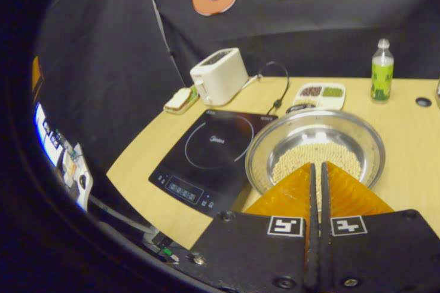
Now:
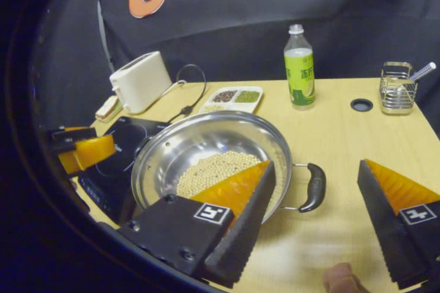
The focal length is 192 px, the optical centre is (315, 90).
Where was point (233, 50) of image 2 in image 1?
[308, 50]
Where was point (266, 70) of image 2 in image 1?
[339, 69]
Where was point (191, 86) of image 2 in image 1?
[270, 80]
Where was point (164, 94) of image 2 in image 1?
[243, 87]
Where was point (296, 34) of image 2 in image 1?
[384, 48]
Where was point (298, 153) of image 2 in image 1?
[384, 138]
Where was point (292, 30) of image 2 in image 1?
[380, 44]
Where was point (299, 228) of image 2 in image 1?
[391, 189]
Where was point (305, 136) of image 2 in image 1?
[387, 125]
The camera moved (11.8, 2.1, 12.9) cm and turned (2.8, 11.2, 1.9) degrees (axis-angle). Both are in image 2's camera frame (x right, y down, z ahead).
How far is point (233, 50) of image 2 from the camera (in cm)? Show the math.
In image 1: (308, 50)
Lens distortion: too large to triangulate
Depth by eye ≈ 66.7 cm
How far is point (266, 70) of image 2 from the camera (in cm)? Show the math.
In image 1: (339, 69)
Lens distortion: small
Without the rotation = (339, 69) rotated by (-2.8, -11.2, -1.9) degrees = (301, 78)
Shift in x = 301 - 266 = 35 px
Pixels from centre = 301 - 315 = -14 px
Depth = (focal length · move right - pixels from centre · move ahead) / shift = (192 · 11.8 - (-14) · 12.9) / 35 = (2265.6 - (-180.6)) / 35 = 2446.2 / 35 = 69.9 cm
